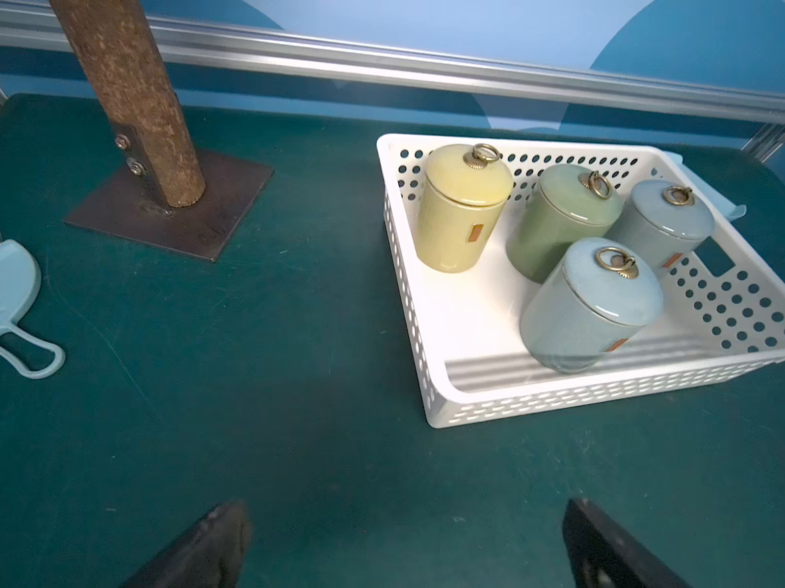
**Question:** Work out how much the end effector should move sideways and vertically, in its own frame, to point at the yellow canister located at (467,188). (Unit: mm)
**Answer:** right: 50 and up: 55

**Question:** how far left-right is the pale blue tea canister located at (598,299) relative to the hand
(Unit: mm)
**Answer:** right: 133

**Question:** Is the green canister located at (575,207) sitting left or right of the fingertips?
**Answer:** right

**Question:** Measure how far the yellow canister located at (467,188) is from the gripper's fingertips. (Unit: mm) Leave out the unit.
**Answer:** 236

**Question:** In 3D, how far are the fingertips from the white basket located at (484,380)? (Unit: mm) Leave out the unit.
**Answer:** 196

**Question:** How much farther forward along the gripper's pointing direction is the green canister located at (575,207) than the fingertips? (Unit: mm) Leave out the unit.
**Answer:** 230

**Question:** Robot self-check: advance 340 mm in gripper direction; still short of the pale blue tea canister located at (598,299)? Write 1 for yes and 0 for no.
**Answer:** 0

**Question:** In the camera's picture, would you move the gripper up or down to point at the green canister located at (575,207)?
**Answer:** up

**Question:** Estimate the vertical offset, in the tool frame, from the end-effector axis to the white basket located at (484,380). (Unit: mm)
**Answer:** down: 83

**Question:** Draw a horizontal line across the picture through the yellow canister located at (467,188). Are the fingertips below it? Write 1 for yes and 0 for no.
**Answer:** 1

